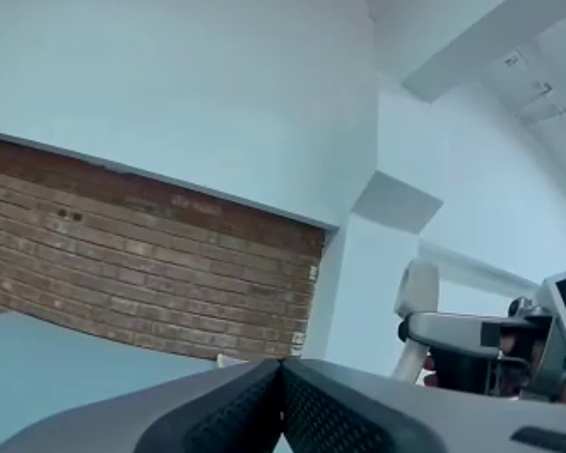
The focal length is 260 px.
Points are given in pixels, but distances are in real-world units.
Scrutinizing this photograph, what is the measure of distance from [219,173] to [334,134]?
0.571 m

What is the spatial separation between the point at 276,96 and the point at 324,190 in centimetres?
47.6

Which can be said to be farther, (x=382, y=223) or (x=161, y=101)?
(x=382, y=223)

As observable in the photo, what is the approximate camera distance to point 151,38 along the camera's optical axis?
3.060ft

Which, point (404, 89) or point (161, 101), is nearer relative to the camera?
point (161, 101)

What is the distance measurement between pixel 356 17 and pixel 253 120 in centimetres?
115.2

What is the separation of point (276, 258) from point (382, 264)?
0.465 meters

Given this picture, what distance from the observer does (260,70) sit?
1087 mm

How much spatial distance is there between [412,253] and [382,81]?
32.01 inches

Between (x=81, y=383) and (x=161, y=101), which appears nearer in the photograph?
(x=81, y=383)

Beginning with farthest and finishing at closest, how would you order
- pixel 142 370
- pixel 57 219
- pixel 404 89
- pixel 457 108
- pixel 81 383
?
pixel 457 108 → pixel 404 89 → pixel 57 219 → pixel 142 370 → pixel 81 383

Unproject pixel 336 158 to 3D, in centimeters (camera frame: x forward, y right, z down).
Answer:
(114.7, 24.1, -31.2)

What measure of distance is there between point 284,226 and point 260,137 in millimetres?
404

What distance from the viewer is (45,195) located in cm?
83.2

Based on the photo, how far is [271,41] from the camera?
1134mm

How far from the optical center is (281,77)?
111.8 centimetres

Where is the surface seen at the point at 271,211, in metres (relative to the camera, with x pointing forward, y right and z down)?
(1.062, -0.049, -0.064)

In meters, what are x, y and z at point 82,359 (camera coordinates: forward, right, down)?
(0.626, -0.624, 0.416)

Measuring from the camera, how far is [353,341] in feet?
3.217

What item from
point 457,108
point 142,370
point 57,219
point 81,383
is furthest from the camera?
point 457,108

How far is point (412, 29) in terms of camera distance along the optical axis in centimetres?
105.0

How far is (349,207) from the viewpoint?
1.074 meters

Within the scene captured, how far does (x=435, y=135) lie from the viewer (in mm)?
1109
